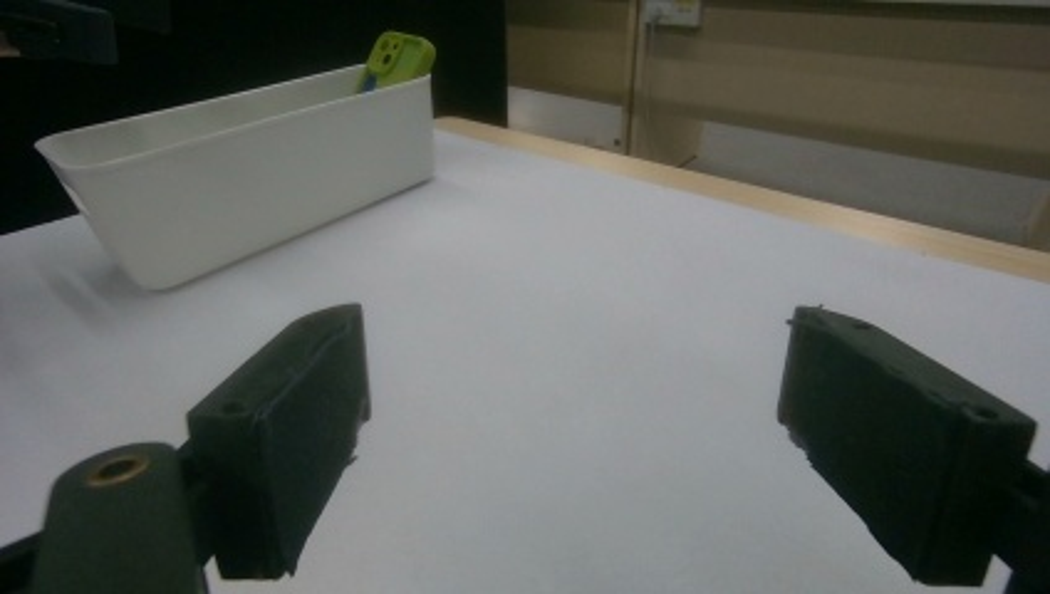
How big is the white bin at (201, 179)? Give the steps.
Real span ≈ 26.0 cm
Edge pixels: (84, 217), (431, 138)
Span in pixels = √((431 - 84)² + (217 - 138)²) = 356 px
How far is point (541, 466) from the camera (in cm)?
24.4
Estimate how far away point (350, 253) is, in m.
0.406
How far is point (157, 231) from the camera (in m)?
0.347
